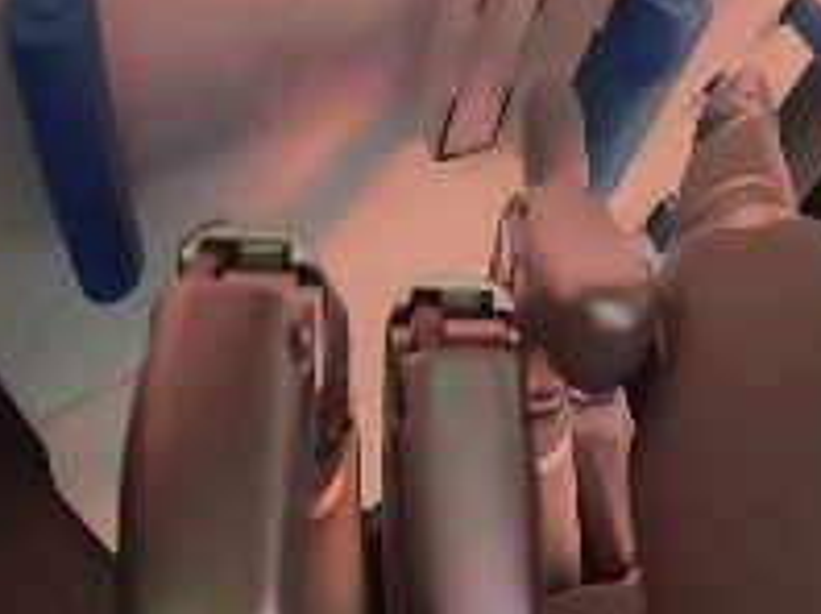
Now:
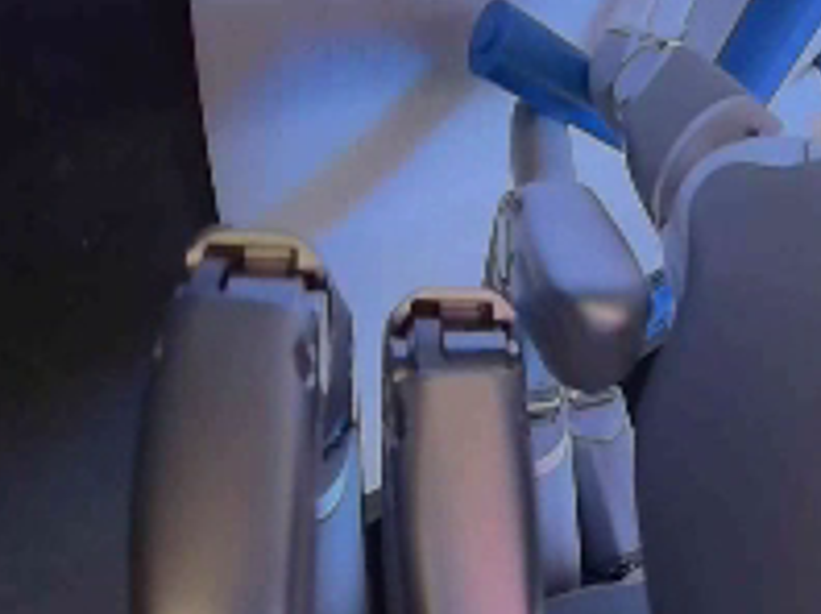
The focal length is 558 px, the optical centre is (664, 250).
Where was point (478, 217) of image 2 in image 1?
hidden
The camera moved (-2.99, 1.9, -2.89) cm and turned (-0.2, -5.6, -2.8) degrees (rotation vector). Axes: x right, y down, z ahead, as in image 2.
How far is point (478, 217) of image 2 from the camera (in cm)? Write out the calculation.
Same point in image 1: hidden, so can't triangulate
Depth ≈ 18.9 cm
